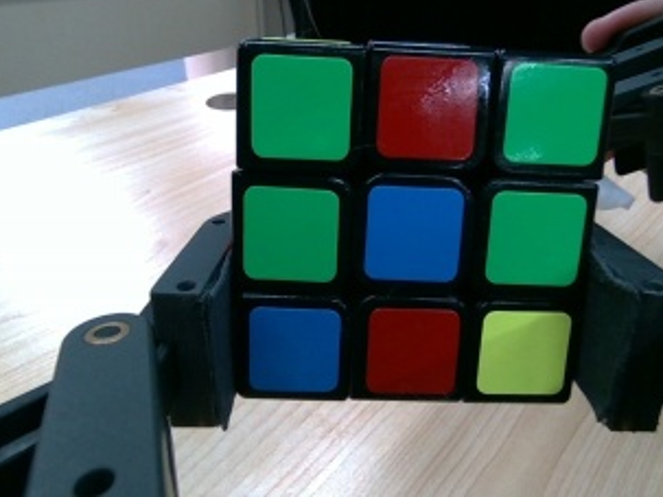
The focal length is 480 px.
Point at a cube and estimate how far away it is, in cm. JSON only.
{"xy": [419, 228], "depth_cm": 7.8}
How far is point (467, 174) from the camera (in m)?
0.08
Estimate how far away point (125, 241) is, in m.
0.29
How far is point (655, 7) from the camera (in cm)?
19.4
